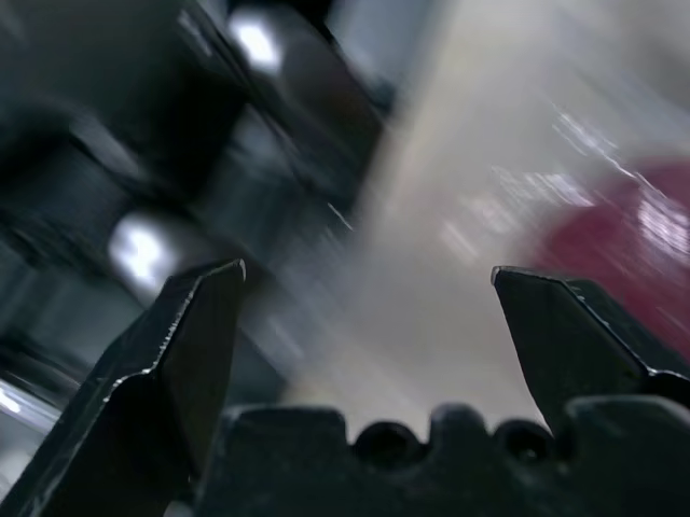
Is it the surface at (642, 470) or the surface at (175, 317) that's farther from the camera?
Answer:
surface at (175, 317)
how far is the surface at (135, 338) from the surface at (646, 419) in real life
In centimetres, please. Digits only.
Answer:
6.9
What depth does the camera see the surface at (178, 444) at (centimetres)? Digits only.
Answer:
6.4
camera to the surface at (135, 338) distance pls
In centimetres, please. Digits only.
Answer:
6.3
Is the surface at (199, 449) less than 9 cm out from the lens? Yes or no?
Answer:
yes
Estimate the camera's range to the surface at (601, 392). In centimetres, please. Digits only.
Answer:
6.5
Say the depth of the surface at (646, 419). In centimetres, please. Digits only.
Answer:
5.1
